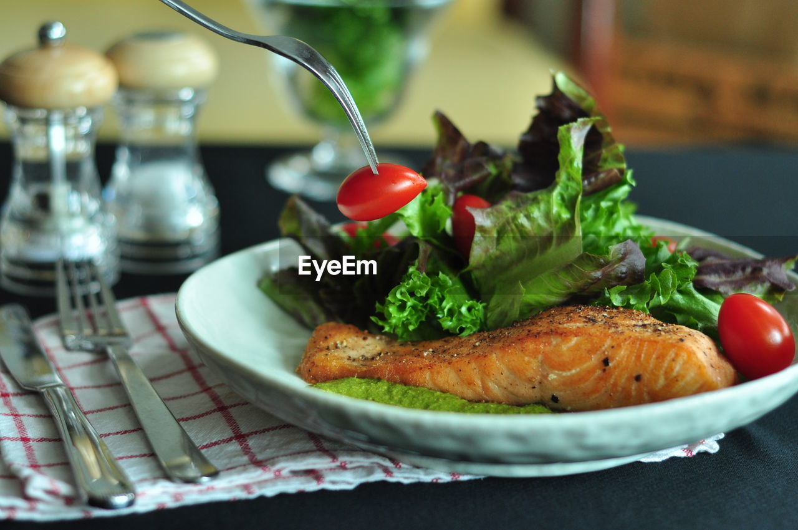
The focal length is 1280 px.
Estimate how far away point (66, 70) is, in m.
0.51
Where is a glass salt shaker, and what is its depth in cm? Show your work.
Position in the image: (163, 156)
Edges: (160, 31), (165, 273)
Span in the image = sqrt((165 - 160)**2 + (273 - 31)**2) = 242 px
Actual span ~ 11.2 cm
Distance = focal length * actual span / span in the image = 1280 * 11.2 / 242 = 59.2 cm
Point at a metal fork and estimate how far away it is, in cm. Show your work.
Position in the image: (128, 370)
Edges: (59, 262), (196, 481)
Span in the image = sqrt((196 - 59)**2 + (481 - 262)**2) = 258 px
Actual span ~ 9.7 cm
Distance = focal length * actual span / span in the image = 1280 * 9.7 / 258 = 48.1 cm
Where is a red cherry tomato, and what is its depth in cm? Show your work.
Position in the image: (378, 191)
Edges: (338, 202), (424, 178)
Span in the image = sqrt((424 - 338)**2 + (202 - 178)**2) = 89 px
Actual span ~ 3.1 cm
Distance = focal length * actual span / span in the image = 1280 * 3.1 / 89 = 44.6 cm
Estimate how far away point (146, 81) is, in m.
0.56
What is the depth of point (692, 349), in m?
0.40
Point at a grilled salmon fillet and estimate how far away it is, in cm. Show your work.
Position in the image: (536, 360)
Edges: (303, 356), (734, 370)
Span in the image = sqrt((734 - 303)**2 + (370 - 356)**2) = 431 px
Actual span ~ 14.1 cm
Distance = focal length * actual span / span in the image = 1280 * 14.1 / 431 = 41.9 cm
